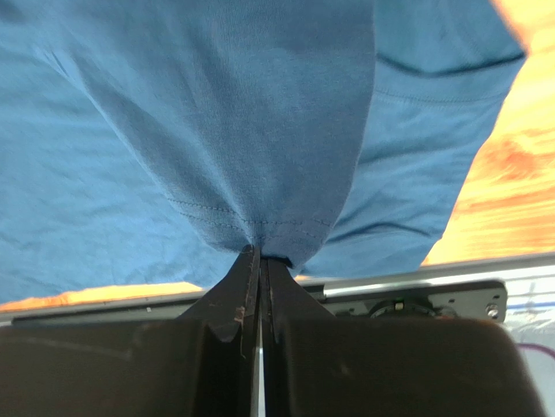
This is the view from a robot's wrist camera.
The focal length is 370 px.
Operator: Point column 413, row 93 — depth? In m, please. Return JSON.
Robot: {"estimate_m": 0.237}
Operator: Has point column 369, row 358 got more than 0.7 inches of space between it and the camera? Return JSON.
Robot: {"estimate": true}
